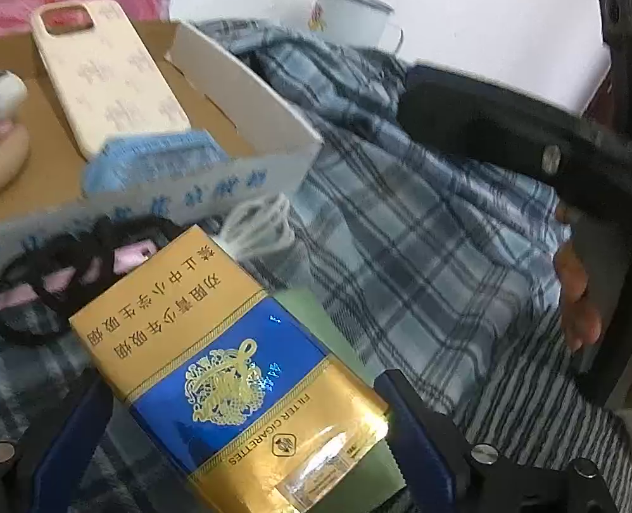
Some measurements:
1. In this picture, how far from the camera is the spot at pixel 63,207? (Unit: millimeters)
Around 119 mm.
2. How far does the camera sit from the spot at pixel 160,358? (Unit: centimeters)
I'd estimate 9.6 cm.
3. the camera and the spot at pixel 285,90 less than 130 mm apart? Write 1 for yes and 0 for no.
0
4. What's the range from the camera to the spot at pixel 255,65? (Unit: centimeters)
Somewhere near 30.9 cm.
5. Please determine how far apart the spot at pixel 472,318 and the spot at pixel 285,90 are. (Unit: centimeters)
The distance is about 22.8 cm.
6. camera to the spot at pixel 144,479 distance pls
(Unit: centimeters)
I'd estimate 10.6 cm.
